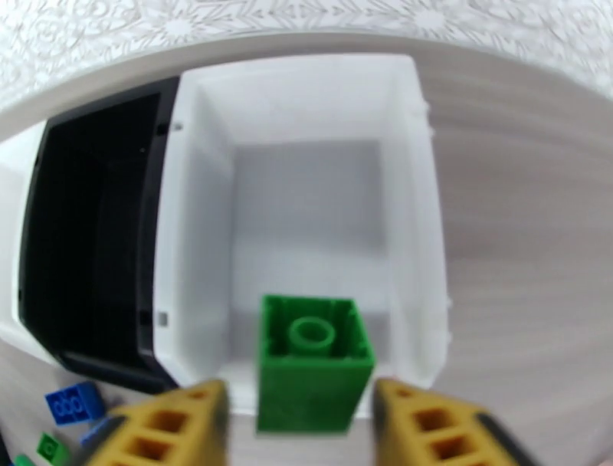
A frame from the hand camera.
- Which side of the frame should the arm head for if it wants to touch the black bin near (88, 241): left or right?
= left
- If the image were flipped top to bottom before planning, on which side, left or right, would the black bin near (88, 241) appear?
= left
- If the blue lego near (77, 403) should be pushed away from the green brick near (316, 350), do the fingers go on its right or left side in the camera image?
= right
- Would the green brick near (316, 350) need a longer hook than the blue lego near (77, 403) to pull it in to the camera?
= no
- Two claims: the green brick near (316, 350) is to the left of the blue lego near (77, 403), or the green brick near (316, 350) is to the right of the blue lego near (77, 403), from the camera's view. Which direction appears in the true claim: right or left?
= right
